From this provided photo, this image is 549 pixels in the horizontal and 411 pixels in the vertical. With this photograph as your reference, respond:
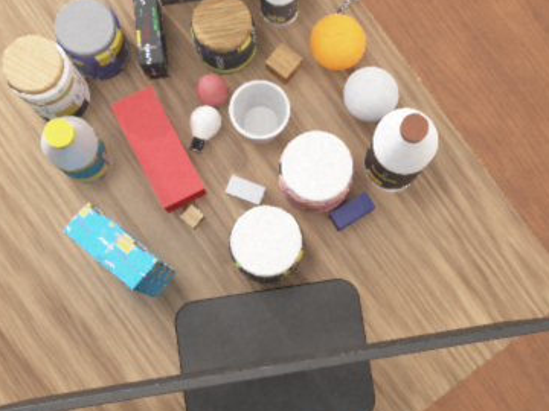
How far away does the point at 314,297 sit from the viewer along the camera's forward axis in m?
1.186

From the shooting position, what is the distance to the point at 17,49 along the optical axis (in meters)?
1.082

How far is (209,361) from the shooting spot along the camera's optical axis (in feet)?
3.859

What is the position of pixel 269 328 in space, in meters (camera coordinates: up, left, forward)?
(-0.145, 0.005, 1.181)

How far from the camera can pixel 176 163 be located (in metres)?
1.171

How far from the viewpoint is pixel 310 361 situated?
0.770 meters

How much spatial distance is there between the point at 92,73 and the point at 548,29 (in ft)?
3.854

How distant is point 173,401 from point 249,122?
34.4cm

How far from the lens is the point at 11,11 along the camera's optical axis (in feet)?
4.085

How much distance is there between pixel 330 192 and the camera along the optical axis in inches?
43.89

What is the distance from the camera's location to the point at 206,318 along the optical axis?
118.3 cm

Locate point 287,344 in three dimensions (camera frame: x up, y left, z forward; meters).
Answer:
(-0.164, -0.016, 1.178)
